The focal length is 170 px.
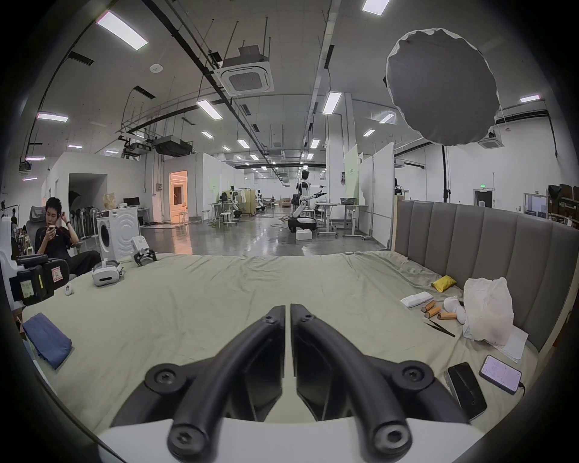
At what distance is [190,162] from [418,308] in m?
7.88

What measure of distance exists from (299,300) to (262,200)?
257.41 inches

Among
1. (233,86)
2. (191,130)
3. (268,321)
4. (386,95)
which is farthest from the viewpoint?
(191,130)

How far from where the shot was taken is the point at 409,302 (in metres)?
0.46

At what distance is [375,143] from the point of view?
640.7cm

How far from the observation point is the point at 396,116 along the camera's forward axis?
510.0 centimetres

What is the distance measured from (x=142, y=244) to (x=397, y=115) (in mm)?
8377

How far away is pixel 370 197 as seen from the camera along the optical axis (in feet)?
10.89

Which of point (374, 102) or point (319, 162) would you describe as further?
point (319, 162)

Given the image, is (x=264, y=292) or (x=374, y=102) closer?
(x=264, y=292)

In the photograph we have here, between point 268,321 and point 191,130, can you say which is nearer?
point 268,321

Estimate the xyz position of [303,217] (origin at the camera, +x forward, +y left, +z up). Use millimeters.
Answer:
(4208, -351, 350)

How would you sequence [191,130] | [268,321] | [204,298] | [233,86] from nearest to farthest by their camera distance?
[268,321]
[204,298]
[233,86]
[191,130]

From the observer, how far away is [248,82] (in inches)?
97.92

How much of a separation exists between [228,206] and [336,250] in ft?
15.45

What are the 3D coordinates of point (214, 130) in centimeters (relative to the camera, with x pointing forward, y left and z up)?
(607.7, 322.0, 437.5)

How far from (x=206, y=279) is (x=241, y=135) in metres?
7.49

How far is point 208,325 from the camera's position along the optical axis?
0.41 metres

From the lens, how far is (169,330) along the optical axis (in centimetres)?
35.6

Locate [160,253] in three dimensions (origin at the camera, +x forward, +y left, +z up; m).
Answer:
(1.031, 0.954, -0.158)

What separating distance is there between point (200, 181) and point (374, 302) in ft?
23.49

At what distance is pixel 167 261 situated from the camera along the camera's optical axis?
89.6 cm

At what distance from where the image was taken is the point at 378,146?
645.5cm
